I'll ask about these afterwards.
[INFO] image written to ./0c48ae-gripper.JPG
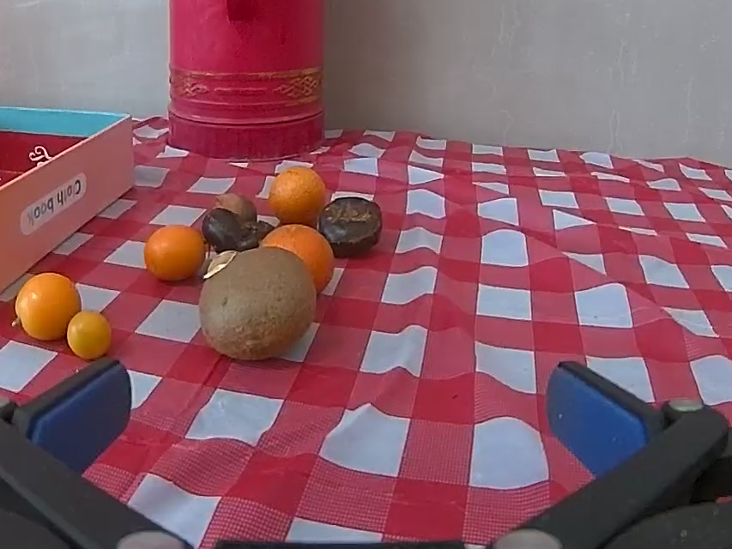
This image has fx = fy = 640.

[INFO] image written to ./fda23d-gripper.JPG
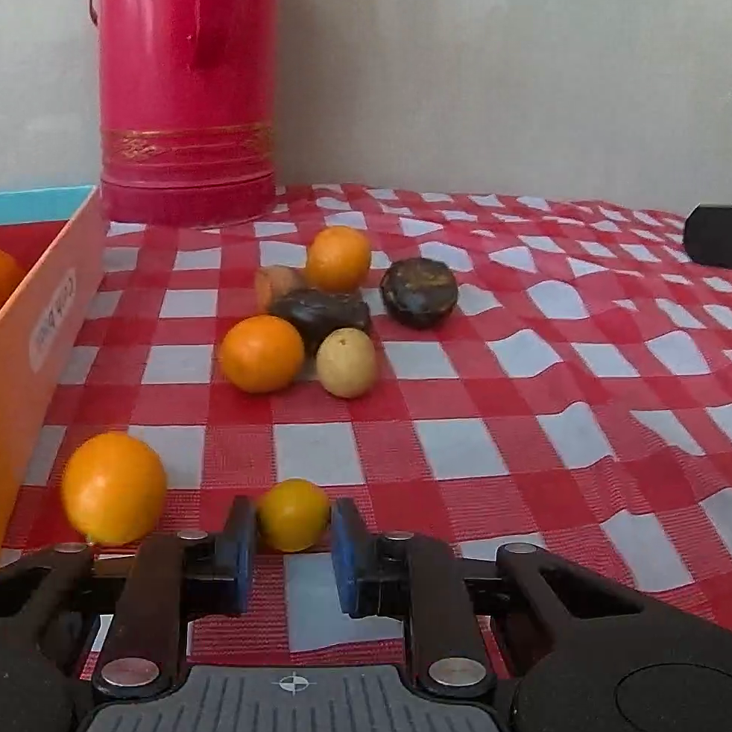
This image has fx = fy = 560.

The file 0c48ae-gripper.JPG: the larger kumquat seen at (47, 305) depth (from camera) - 0.277 meters
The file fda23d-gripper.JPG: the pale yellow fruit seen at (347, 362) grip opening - 0.026 meters
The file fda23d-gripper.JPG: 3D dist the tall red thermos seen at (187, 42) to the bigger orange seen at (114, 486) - 0.319 meters
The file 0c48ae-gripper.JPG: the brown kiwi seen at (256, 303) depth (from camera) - 0.271 meters
